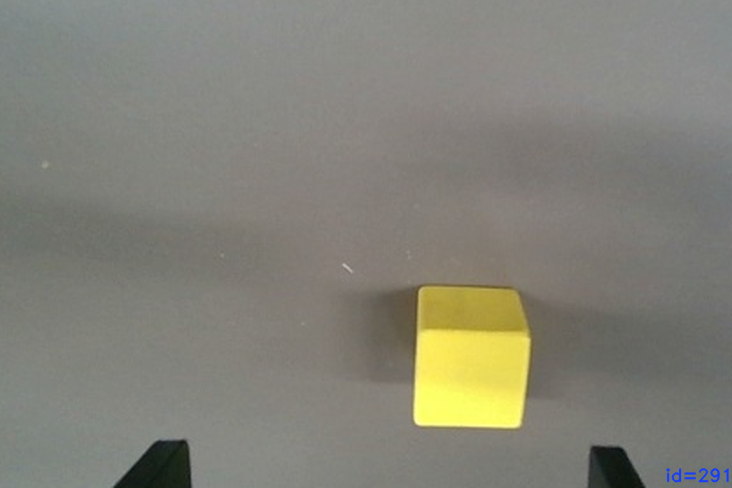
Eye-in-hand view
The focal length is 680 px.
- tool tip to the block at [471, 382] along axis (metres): 0.133
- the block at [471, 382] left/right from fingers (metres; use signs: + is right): 0.026
